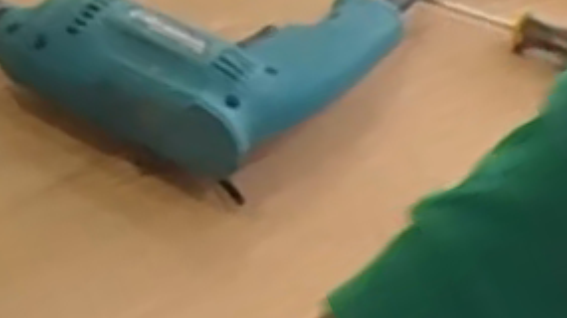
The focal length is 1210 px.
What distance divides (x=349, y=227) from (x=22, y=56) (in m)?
0.201

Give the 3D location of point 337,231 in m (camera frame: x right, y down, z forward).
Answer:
(0.029, 0.039, 0.648)

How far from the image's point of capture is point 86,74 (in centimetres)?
64.9

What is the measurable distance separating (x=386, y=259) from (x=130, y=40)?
13.49 inches

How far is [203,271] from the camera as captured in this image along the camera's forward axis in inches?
24.16

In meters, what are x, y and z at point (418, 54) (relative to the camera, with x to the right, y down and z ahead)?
(0.085, -0.066, 0.755)

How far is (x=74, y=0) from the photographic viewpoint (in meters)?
0.660

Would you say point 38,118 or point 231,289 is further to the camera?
point 38,118

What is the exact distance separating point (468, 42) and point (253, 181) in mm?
191

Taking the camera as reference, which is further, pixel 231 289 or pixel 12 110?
pixel 12 110

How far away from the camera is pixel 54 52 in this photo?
2.156 feet

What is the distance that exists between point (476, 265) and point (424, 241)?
0.051ft

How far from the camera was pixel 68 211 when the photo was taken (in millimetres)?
639

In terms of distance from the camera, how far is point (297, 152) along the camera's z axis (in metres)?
0.695

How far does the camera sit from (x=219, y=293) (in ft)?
1.974

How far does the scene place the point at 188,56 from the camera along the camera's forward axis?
64.1cm

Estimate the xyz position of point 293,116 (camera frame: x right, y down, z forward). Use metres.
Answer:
(0.005, -0.023, 0.659)

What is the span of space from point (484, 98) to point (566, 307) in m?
0.439

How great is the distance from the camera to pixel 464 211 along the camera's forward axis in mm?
325

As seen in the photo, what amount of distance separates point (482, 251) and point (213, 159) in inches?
12.88
